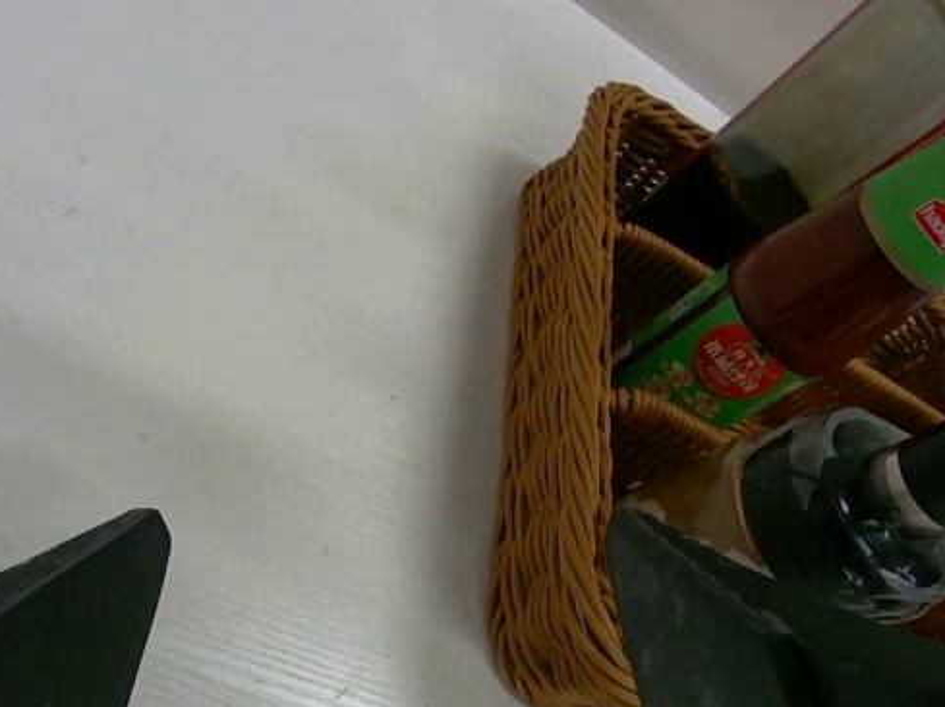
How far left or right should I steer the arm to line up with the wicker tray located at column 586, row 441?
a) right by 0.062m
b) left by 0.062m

a

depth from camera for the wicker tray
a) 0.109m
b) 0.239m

b

